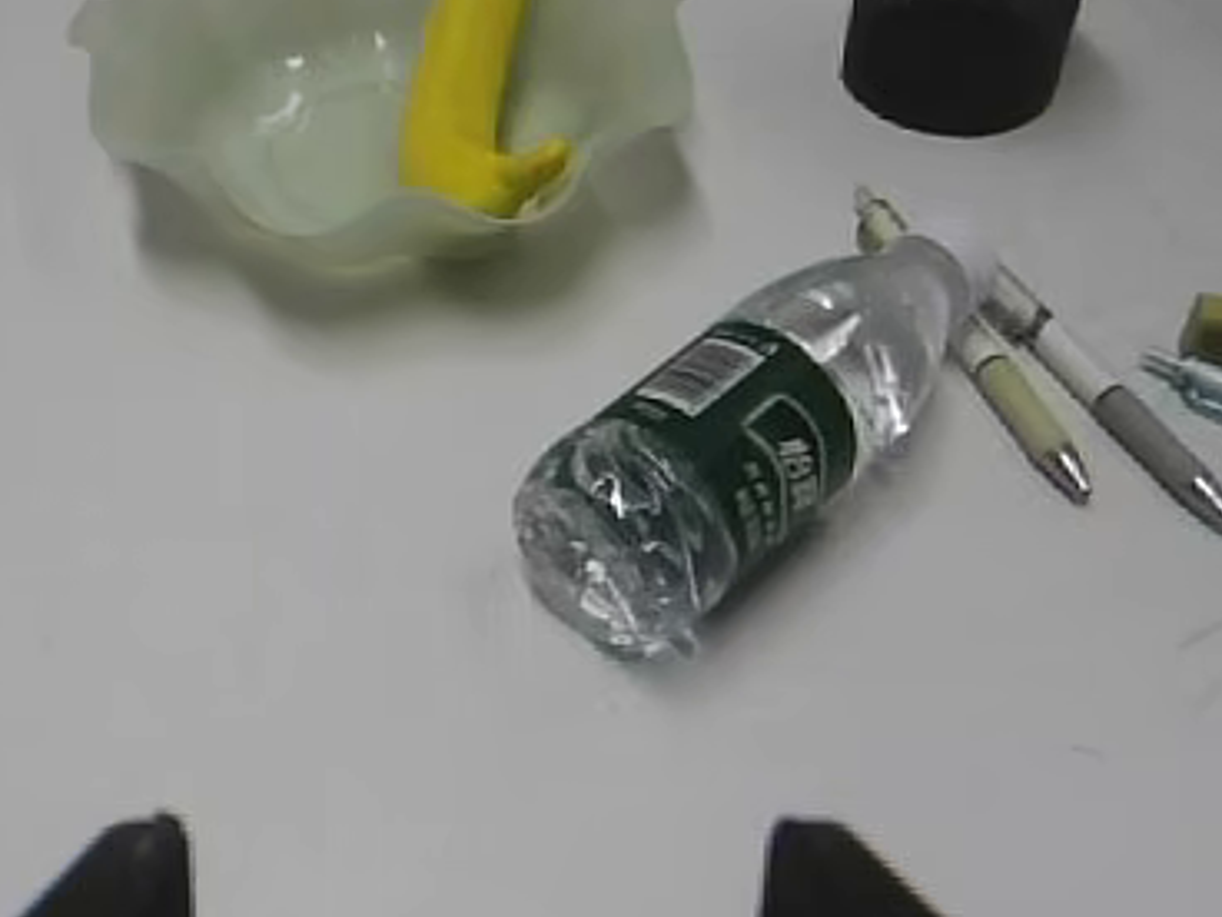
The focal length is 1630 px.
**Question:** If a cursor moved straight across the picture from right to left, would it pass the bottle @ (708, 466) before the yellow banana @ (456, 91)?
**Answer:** yes

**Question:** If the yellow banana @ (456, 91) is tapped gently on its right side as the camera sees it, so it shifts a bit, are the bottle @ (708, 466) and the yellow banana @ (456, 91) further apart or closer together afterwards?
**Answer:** further apart

